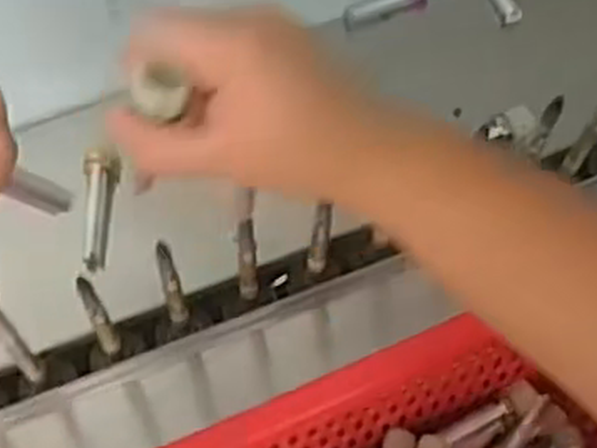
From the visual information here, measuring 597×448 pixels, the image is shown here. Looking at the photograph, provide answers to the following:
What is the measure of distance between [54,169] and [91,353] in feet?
0.44

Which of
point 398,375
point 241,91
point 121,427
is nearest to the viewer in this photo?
point 241,91

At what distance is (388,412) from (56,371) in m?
0.23

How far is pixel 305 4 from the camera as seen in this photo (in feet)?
3.90

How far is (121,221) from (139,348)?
3.64 inches

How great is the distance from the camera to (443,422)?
2.428 feet

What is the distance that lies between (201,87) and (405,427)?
39.3 cm

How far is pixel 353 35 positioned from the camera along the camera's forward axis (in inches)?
31.62

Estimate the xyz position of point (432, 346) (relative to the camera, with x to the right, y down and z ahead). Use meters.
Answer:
(0.089, 0.082, 0.666)

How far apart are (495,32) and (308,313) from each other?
0.891 feet

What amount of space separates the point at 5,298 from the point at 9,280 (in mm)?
13

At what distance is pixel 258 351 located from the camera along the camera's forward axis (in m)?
0.75

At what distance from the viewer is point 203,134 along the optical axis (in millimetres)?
408

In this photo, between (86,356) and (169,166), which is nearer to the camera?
(169,166)

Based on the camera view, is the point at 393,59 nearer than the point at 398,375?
No

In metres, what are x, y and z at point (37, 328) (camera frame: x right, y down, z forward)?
(-0.183, 0.073, 0.691)

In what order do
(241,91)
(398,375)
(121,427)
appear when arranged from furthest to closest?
(121,427)
(398,375)
(241,91)

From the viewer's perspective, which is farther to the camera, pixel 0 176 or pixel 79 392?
pixel 79 392

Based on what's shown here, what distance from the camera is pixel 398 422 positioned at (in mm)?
707

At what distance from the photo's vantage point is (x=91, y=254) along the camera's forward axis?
70.6 cm

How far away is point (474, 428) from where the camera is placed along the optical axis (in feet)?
2.38

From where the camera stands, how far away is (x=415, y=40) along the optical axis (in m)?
0.80

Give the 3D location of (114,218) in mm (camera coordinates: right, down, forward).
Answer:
(-133, -4, 714)
